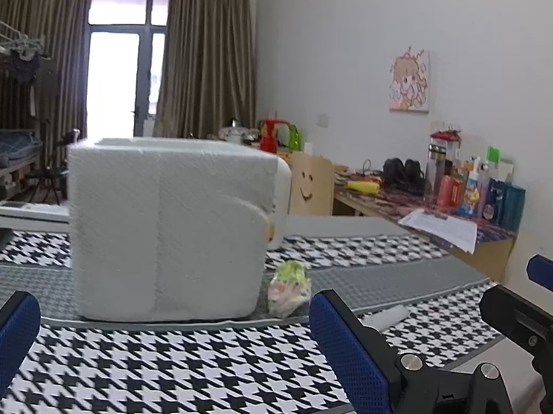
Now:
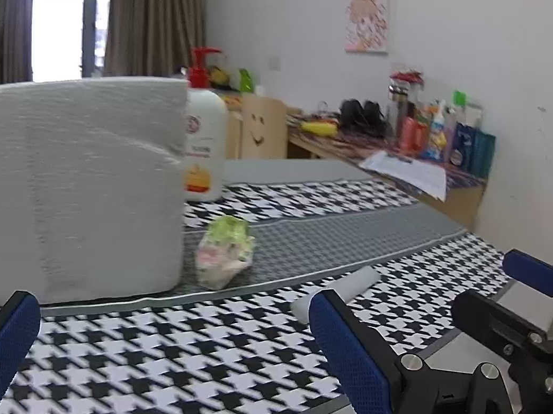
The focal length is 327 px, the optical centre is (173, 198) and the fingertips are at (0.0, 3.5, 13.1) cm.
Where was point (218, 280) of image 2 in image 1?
[284, 310]
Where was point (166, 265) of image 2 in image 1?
[250, 296]
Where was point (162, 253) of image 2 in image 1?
[247, 286]
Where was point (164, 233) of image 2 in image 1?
[251, 271]
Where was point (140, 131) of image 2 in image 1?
[243, 193]
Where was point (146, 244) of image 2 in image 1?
[237, 278]
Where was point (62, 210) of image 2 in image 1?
[178, 248]
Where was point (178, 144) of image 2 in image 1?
[267, 204]
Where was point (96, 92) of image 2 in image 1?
[214, 161]
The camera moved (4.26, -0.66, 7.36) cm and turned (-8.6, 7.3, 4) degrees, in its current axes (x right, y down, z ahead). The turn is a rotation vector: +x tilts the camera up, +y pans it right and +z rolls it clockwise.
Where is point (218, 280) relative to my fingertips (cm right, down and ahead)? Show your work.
Same point in image 1: (284, 310)
Lens distortion: too large to triangulate
Depth: about 25.6 cm
Right of the camera: about 3.6 cm
Down from the camera: about 6.6 cm
Offset = (right, down, depth) - fingertips = (3.6, 6.6, 25.6) - (0.0, 3.5, 13.1) = (3.6, 3.1, 12.5) cm
Between the fingers? no
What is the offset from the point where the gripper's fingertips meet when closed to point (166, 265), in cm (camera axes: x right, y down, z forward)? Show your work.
Same point in image 1: (250, 296)
Lens distortion: too large to triangulate
Depth: about 24.4 cm
Right of the camera = (x - centre x) * depth / focal length = (166 - 173) * 24.4 / 327 = -0.5 cm
Down from the camera = (y - centre y) * depth / focal length = (265 - 198) * 24.4 / 327 = 5.0 cm
Offset = (right, down, depth) - fingertips = (-0.5, 5.0, 24.4) - (0.0, 3.5, 13.1) = (-0.5, 1.5, 11.3) cm
Between the fingers? no
